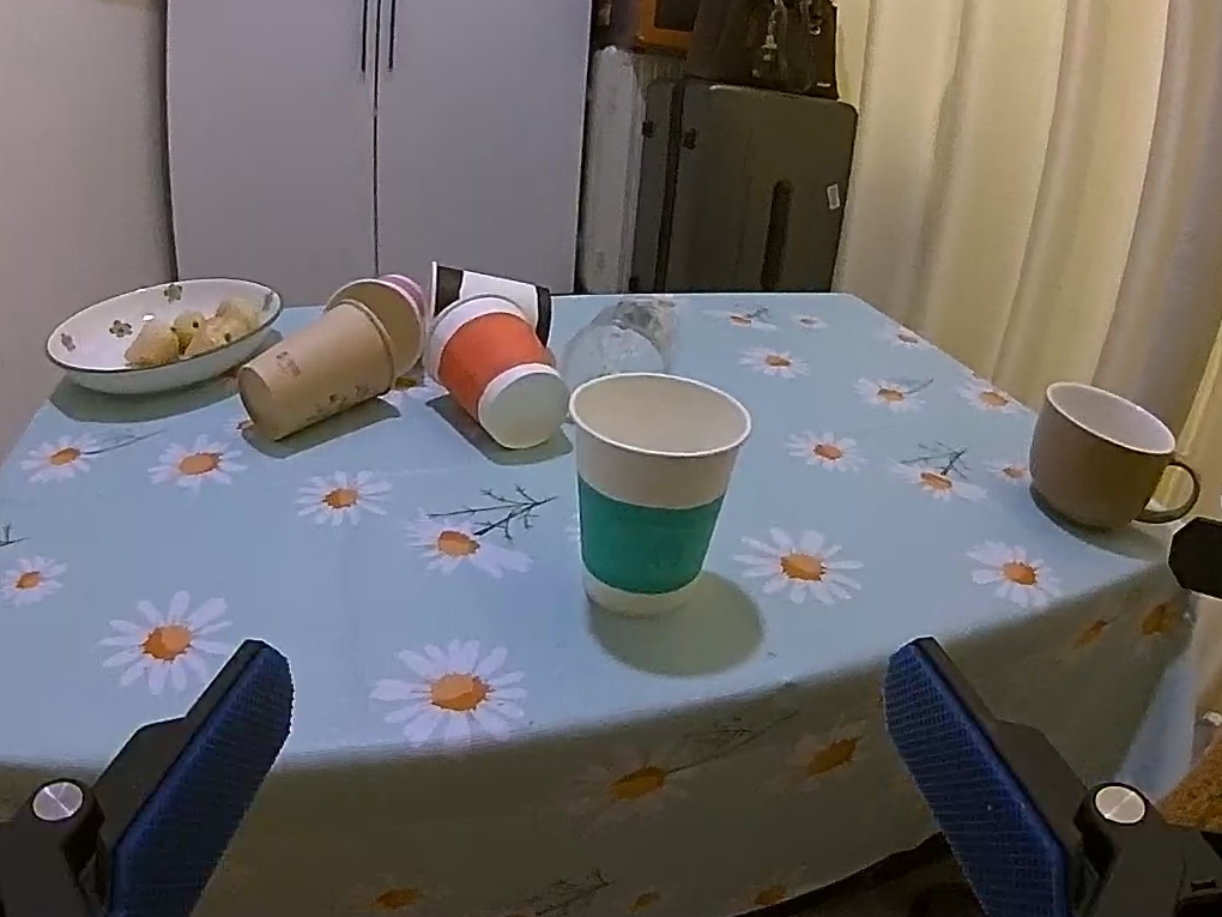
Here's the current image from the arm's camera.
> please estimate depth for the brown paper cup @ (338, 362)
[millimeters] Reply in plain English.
Looking through the camera, the brown paper cup @ (338, 362) is about 441 millimeters away.
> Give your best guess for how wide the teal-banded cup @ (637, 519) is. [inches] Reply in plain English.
The true width of the teal-banded cup @ (637, 519) is 2.3 inches.
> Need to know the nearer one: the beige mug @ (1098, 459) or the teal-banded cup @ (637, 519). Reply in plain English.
In the comparison between the beige mug @ (1098, 459) and the teal-banded cup @ (637, 519), the closer to the camera is the teal-banded cup.
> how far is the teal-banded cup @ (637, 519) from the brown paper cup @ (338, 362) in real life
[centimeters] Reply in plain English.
distance from the brown paper cup @ (338, 362) to the teal-banded cup @ (637, 519) is roughly 24.2 centimeters
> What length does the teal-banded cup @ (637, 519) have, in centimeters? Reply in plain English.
The true length of the teal-banded cup @ (637, 519), not its pixel size, is 10.6 centimeters.
